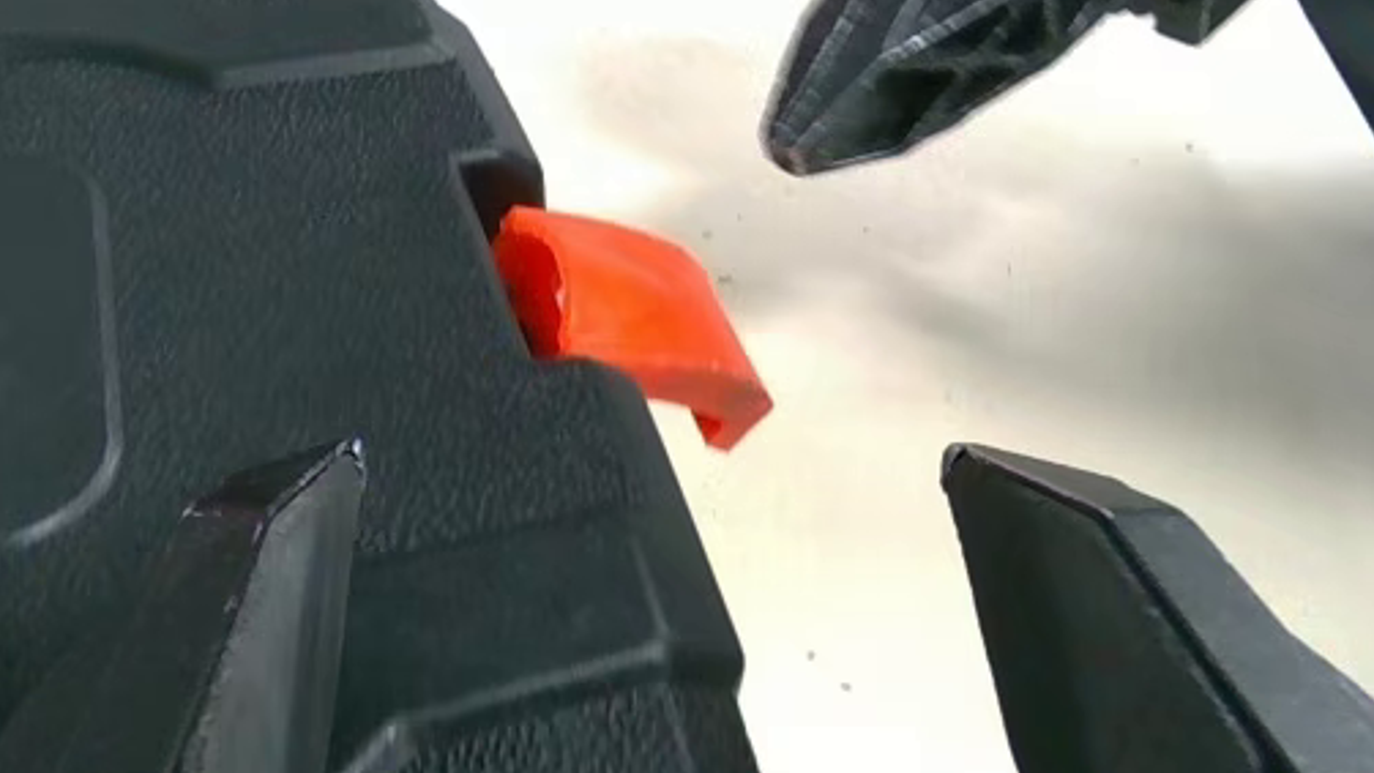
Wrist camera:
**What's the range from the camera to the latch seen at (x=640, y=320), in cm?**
13.1 centimeters.

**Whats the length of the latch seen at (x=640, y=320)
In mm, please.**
38 millimeters.

